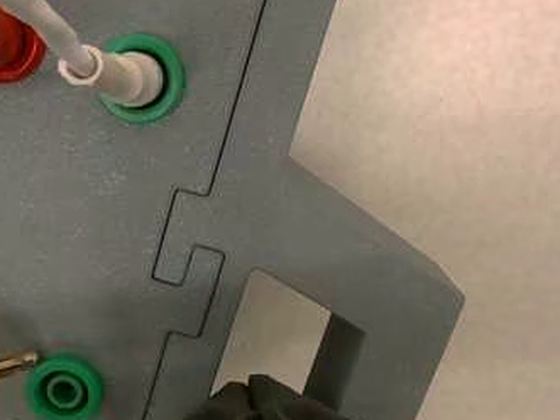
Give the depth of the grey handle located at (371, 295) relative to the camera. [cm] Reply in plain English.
The grey handle located at (371, 295) lies at roughly 12.6 cm from the camera.

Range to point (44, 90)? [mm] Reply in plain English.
Along the camera's viewing axis, point (44, 90) is 115 mm out.

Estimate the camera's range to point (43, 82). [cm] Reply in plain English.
The depth of point (43, 82) is 11.4 cm.

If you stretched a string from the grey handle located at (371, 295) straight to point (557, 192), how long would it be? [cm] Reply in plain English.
Taking depth into account, the grey handle located at (371, 295) and point (557, 192) are 10.9 cm apart.

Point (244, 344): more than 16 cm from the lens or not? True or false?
true

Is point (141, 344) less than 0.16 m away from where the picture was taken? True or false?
true

